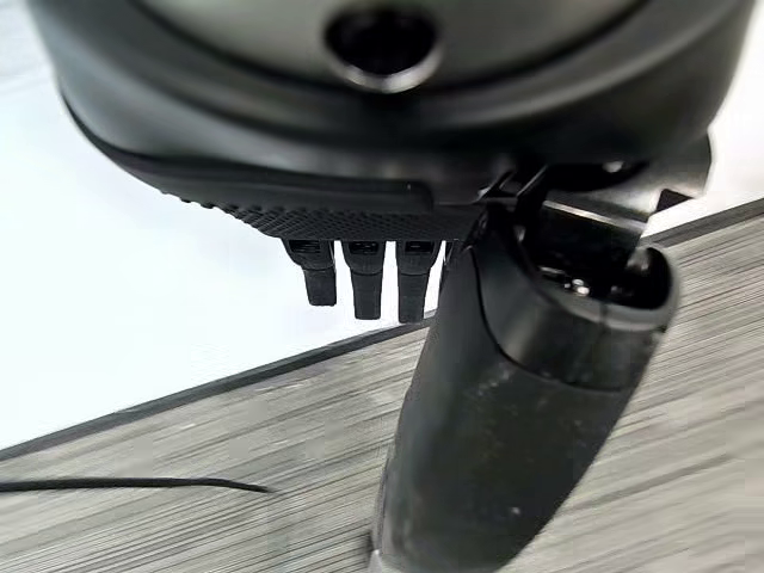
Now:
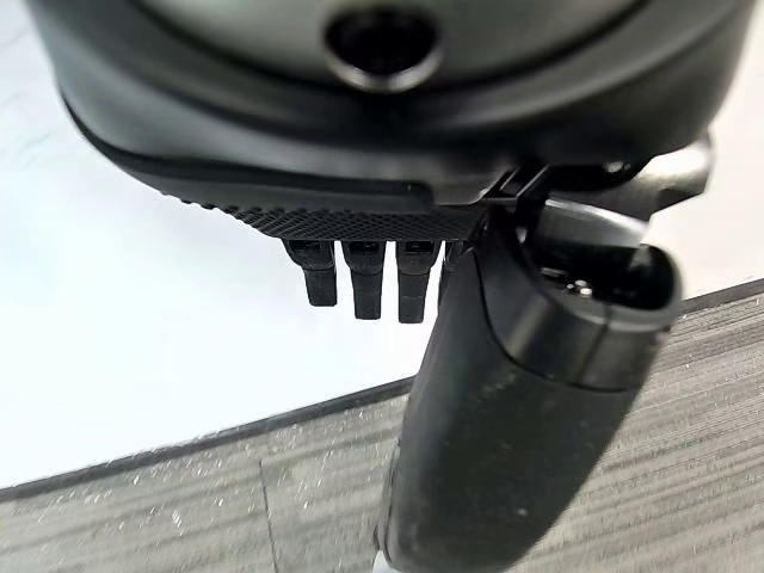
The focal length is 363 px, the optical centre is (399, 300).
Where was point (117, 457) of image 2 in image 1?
[321, 344]
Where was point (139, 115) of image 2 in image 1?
on the gripper
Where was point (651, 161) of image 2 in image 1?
moved
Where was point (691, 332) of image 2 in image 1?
out of view
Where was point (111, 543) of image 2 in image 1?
[334, 417]
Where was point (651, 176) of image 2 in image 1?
moved
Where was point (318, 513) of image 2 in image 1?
hidden
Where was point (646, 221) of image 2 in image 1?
on the gripper
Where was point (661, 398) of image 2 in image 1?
out of view
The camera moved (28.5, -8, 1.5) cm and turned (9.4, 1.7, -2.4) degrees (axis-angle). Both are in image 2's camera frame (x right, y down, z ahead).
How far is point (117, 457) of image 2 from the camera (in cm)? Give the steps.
Match in image 1: (321, 344)
Lens distortion: small
Corrected for the turn = (321, 344) rotated by (-9.4, -1.7, 2.4) degrees = (304, 403)
Disparity in x = 304 - 117 = 187 px
Pixels from centre = 304 - 399 = -95 px
Depth = (focal length * move right - pixels from centre * move ahead) / disparity = (363 * 28.5 - (-95) * 1.5) / 187 = (10345.5 - (-142.5)) / 187 = 10488 / 187 = 56.1 cm
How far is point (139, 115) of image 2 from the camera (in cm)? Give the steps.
Match in image 1: it moves with the camera, so can't triangulate
Depth ~ 4.8 cm
